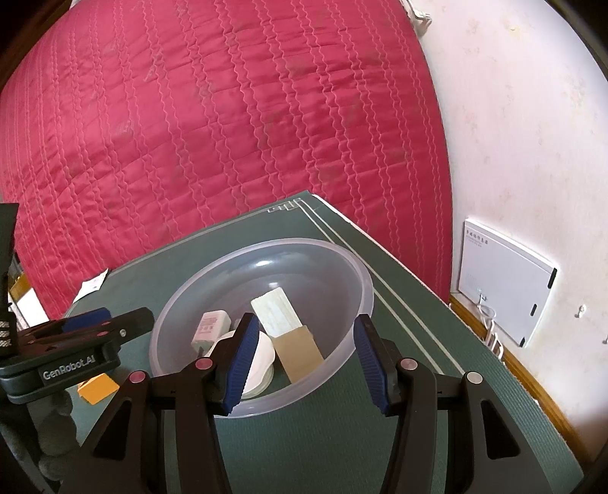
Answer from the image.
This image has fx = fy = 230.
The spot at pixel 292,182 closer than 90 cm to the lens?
Yes

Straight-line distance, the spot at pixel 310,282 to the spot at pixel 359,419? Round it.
17 cm

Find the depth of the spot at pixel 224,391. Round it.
7 cm

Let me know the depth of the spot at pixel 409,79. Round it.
50 cm

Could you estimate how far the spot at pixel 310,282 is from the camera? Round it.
27 cm

